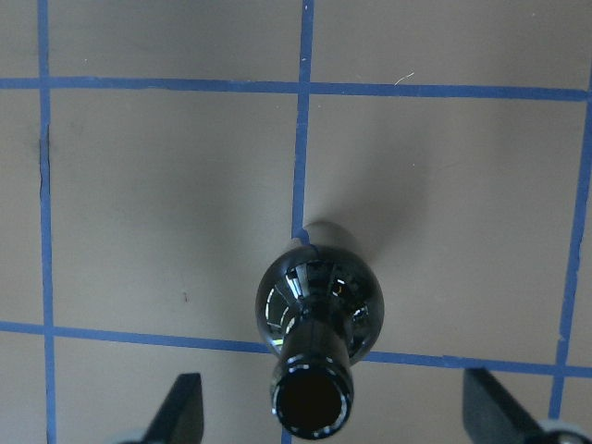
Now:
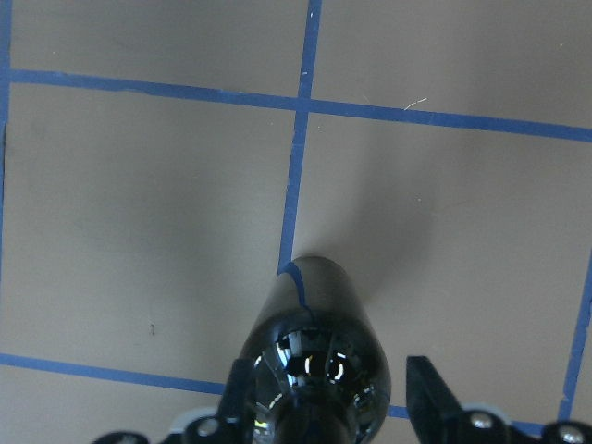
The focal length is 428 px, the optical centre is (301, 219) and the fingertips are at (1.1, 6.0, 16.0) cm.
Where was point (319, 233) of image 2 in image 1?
[326, 201]
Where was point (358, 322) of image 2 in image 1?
[356, 257]
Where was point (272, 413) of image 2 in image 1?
[283, 327]
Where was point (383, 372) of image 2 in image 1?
[376, 297]
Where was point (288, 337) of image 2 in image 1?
[295, 269]
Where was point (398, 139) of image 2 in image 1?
[390, 111]
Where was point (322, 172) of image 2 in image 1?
[325, 146]
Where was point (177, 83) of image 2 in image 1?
[192, 78]
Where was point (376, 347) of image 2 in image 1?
[372, 277]
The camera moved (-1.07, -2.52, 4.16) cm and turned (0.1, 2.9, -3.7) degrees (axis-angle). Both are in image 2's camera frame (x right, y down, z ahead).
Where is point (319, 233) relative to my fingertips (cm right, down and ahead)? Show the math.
Same point in image 1: (326, 201)
Lens distortion: small
With the camera's turn undone = (326, 201) rotated by (-0.1, -2.9, 3.7) degrees = (305, 203)
Disparity in y = 203 − 233 = -30 px
Pixels from centre = 203 − 219 = -16 px
Depth = (focal length × move down − pixels from centre × move ahead) / disparity = (428 × (-2.52) − (-16) × 4.16) / (-30) = (-1078.56 − (-66.56)) / (-30) = -1012 / (-30) = 33.7 cm
Right of the camera = (x − centre x) × depth / focal length = (319 − 301) × 33.7 / 428 = 1.4 cm
Down from the camera = (y − centre y) × depth / focal length = (233 − 219) × 33.7 / 428 = 1.1 cm
Offset = (right, down, depth) − fingertips = (1.4, 1.1, 33.7) − (1.1, 6.0, 16.0) = (0.3, -4.9, 17.7) cm
Would the fingertips close on that exact spot? no
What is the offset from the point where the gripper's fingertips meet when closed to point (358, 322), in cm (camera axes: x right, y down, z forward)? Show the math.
Same point in image 1: (356, 257)
Lens distortion: small
With the camera's turn undone = (356, 257) rotated by (-0.1, -2.9, 3.7) degrees = (332, 260)
Disparity in y = 260 − 322 = -62 px
Pixels from centre = 260 − 219 = 41 px
Depth = (focal length × move down − pixels from centre × move ahead) / disparity = (428 × (-2.52) − 41 × 4.16) / (-62) = (-1078.56 − 170.56) / (-62) = -1249.12 / (-62) = 20.1 cm
Right of the camera = (x − centre x) × depth / focal length = (358 − 301) × 20.1 / 428 = 2.7 cm
Down from the camera = (y − centre y) × depth / focal length = (322 − 219) × 20.1 / 428 = 4.8 cm
Offset = (right, down, depth) − fingertips = (2.7, 4.8, 20.1) − (1.1, 6.0, 16.0) = (1.6, -1.2, 4.1) cm
Would the fingertips close on that exact spot? no
